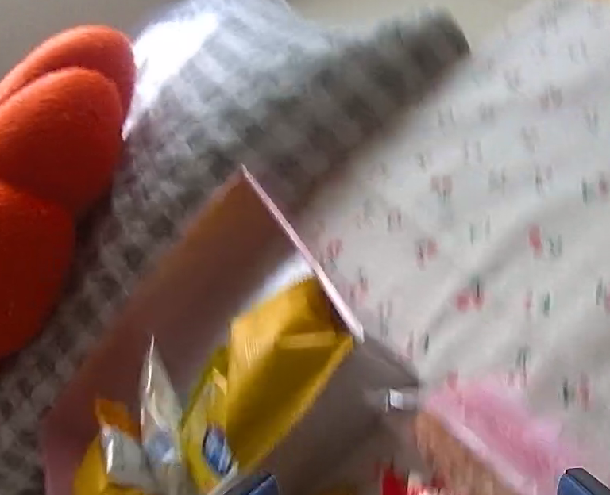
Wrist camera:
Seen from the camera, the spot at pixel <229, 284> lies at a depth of 16.1 in.
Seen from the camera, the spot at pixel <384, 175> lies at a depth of 14.4 in.
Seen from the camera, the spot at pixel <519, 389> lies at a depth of 8.8 in.
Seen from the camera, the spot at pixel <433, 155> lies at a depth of 13.5 in.
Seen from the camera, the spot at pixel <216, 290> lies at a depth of 16.3 in.
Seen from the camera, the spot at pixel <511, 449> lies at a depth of 6.9 in.
